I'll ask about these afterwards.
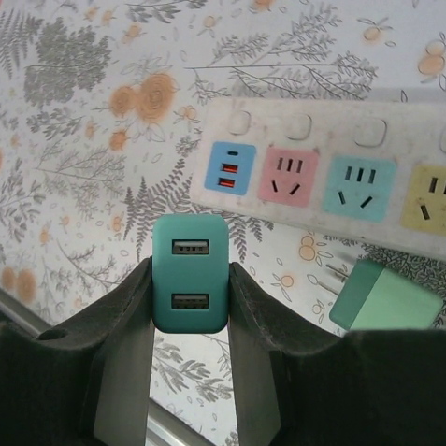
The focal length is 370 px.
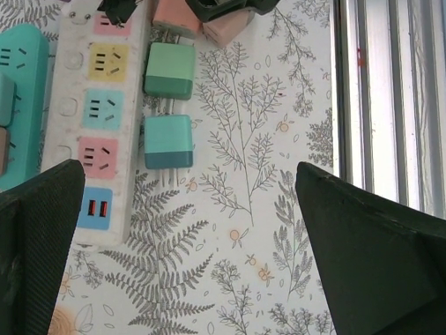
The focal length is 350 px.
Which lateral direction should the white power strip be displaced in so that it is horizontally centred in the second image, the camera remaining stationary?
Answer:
right
